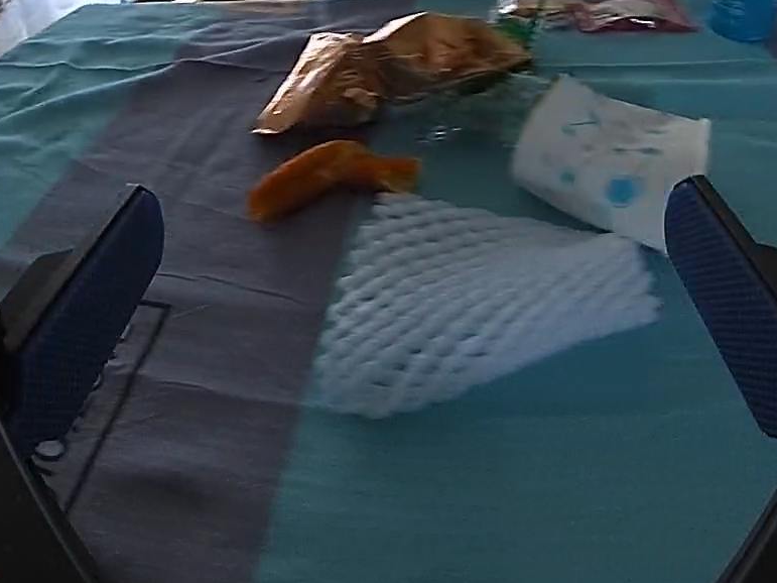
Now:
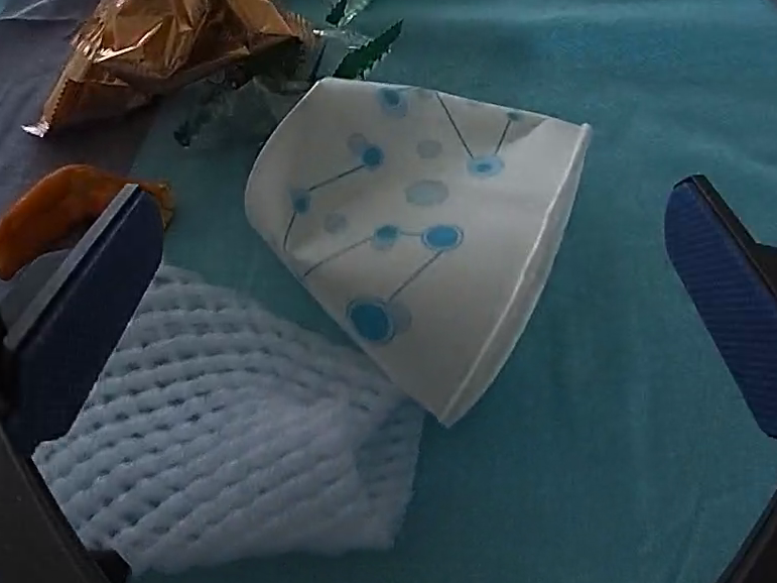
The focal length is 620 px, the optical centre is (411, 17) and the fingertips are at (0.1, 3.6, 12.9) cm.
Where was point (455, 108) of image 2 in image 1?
[629, 108]
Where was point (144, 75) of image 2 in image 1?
[417, 75]
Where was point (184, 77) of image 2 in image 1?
[439, 85]
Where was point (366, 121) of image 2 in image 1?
[589, 103]
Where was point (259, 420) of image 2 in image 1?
[549, 257]
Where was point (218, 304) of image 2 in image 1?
[482, 216]
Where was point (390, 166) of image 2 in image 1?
[604, 127]
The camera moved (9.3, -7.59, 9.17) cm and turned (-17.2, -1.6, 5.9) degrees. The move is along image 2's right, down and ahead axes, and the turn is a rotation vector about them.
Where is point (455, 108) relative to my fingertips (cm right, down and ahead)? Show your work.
Match in image 1: (629, 108)
Lens distortion: small
With the camera's turn undone = (629, 108) rotated by (17.2, 1.6, -5.9) degrees = (649, -104)
Parallax in y = -104 - 108 = -212 px
Pixels from centre = -104 - 17 = -121 px
Depth = (focal length * move down - pixels from centre * move ahead) / parallax = (620 * (-7.59) - (-121) * 9.17) / (-212) = (-4705.8 - (-1109.57)) / (-212) = -3596.23 / (-212) = 17.0 cm
Right of the camera = (x - centre x) * depth / focal length = (455 - 411) * 17.0 / 620 = 1.2 cm
Down from the camera = (y - centre y) * depth / focal length = (108 - 17) * 17.0 / 620 = 2.5 cm
From the fingertips = (right, down, depth) - fingertips = (1.2, 2.5, 17.0) - (0.1, 3.6, 12.9) = (1.1, -1.1, 4.1) cm
Between the fingers? no
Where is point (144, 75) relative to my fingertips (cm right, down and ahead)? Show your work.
Match in image 1: (417, 75)
Lens distortion: large, but it has little effect on this depth
With the camera's turn undone = (417, 75) rotated by (17.2, 1.6, -5.9) degrees = (431, -115)
Parallax in x = 431 - 144 = 287 px
Pixels from centre = 431 - 411 = 20 px
Depth = (focal length * move right - pixels from centre * move ahead) / parallax = (620 * 9.3 - 20 * 9.17) / 287 = (5766 - 183.4) / 287 = 5582.6 / 287 = 19.5 cm
Right of the camera ~ -9.0 cm
Down from the camera ~ 1.9 cm
From the fingertips = (right, down, depth) - fingertips = (-9.0, 1.9, 19.5) - (0.1, 3.6, 12.9) = (-9.1, -1.7, 6.6) cm
Between the fingers? no
